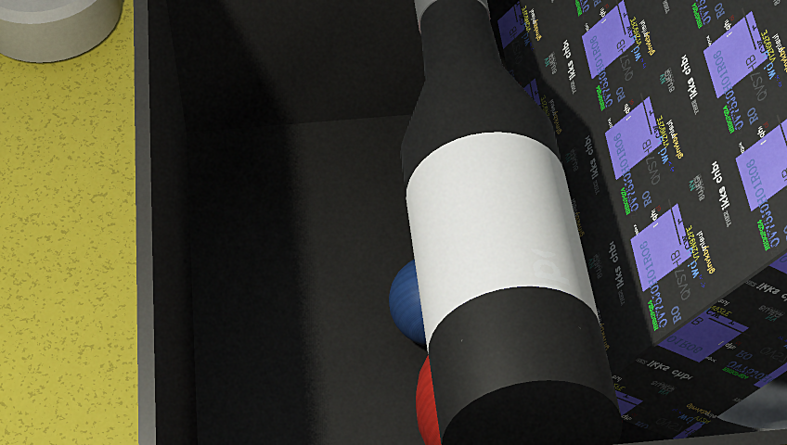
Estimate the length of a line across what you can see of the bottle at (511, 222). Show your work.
Actual size: about 5.8 cm
Endpoints: (412, 237), (573, 213)
Apparent size = sqrt((573 - 412)^2 + (237 - 213)^2) = 163 px
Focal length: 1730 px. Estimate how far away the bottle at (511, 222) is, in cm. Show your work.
Distance from the camera = focal length * actual size / apparent size = 1730 * 5.8 / 163 = 61.6 cm
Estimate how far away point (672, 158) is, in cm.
63.8
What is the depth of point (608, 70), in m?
0.687
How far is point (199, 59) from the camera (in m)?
0.792
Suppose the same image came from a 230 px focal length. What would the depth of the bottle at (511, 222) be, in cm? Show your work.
Distance from the camera = focal length * actual size / apparent size = 230 * 5.8 / 163 = 8.2 cm
